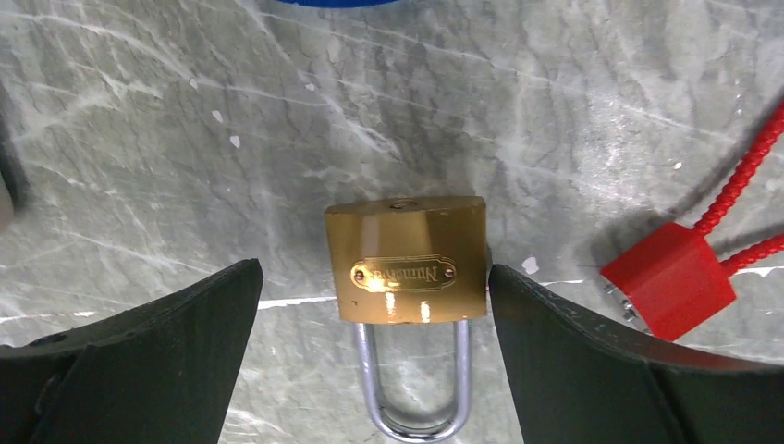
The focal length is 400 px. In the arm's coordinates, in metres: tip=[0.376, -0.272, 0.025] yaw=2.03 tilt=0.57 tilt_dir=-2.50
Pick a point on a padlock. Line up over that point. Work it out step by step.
Padlock: pixel (407, 242)
Going straight down, the gripper lands at: (374, 271)
Error right in the image: about 0.012 m
Error up in the image: about 0.016 m
Image right, in the arm's axes = (cos(yaw), sin(yaw)) = (cos(2.03), sin(2.03)) = (-0.443, 0.896)
Image up, in the arm's axes = (-sin(yaw), cos(yaw)) = (-0.896, -0.443)
Move = error right * image right + error up * image up = 0.012 * (-0.443, 0.896) + 0.016 * (-0.896, -0.443) = (-0.020, 0.004) m
Goal = tip + move = (0.376, -0.272) + (-0.020, 0.004) = (0.356, -0.268) m
Distance to move = sqrt((-0.020)^2 + 0.004^2) = 0.02040 m
Lined up before moving (within 0.02 m)? 0.02040 >= 0.02, so no
